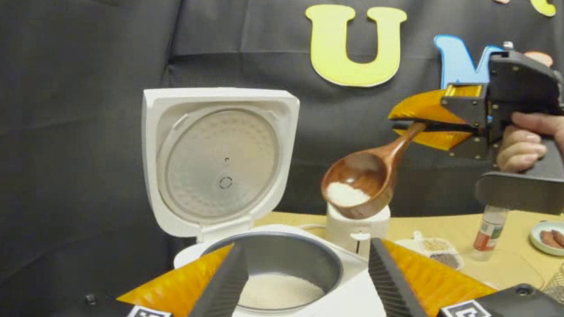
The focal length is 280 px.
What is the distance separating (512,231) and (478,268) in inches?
10.39

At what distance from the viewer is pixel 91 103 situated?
2.201 feet

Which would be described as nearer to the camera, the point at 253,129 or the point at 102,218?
the point at 253,129

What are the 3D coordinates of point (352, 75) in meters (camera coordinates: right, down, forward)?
(0.244, -0.323, 0.889)

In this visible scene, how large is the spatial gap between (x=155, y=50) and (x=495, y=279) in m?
1.302

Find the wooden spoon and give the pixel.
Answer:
(363, 180)

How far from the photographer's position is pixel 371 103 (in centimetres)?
90.7

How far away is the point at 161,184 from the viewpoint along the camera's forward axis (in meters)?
0.349

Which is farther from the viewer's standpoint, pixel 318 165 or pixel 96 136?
pixel 318 165

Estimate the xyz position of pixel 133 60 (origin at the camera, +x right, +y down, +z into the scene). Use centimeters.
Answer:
(-51.6, -36.2, 78.7)

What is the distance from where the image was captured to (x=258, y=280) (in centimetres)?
51.5

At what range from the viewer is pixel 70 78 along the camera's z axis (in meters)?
0.581

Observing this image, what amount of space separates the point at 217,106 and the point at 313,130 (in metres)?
0.638

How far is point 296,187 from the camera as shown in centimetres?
101.9

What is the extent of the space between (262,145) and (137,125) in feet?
2.076

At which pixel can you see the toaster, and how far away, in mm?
(356, 228), 542 mm

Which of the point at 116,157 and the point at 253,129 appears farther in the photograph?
the point at 116,157

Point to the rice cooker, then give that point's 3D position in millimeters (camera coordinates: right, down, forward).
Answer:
(300, 297), at (28, 295, 452)

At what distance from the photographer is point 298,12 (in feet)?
2.851

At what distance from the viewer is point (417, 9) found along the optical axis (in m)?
0.791
